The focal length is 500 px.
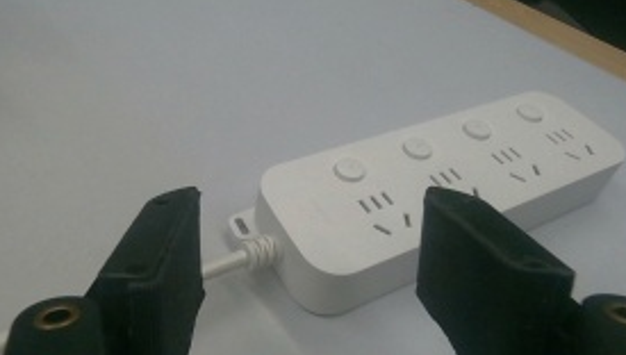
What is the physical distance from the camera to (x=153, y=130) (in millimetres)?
280

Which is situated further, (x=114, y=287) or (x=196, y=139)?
(x=196, y=139)

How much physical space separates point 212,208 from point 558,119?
0.20 meters

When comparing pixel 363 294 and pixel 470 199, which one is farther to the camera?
pixel 363 294

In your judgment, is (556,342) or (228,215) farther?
(228,215)

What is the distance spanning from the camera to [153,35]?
0.35 m

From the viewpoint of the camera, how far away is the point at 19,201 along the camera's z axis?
0.23 m

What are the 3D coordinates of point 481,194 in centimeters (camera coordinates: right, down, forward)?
(7.8, 0.8, 24.0)

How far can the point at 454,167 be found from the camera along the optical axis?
251mm

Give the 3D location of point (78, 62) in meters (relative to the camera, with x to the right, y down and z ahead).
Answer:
(-0.156, -0.077, 0.315)

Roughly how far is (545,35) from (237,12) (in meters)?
0.27

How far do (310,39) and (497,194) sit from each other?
0.20 m

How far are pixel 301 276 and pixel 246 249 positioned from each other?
0.99 inches

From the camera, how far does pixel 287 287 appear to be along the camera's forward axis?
214mm

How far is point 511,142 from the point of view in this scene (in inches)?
10.78

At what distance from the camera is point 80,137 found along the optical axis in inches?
10.46

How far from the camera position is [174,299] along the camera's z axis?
74 mm
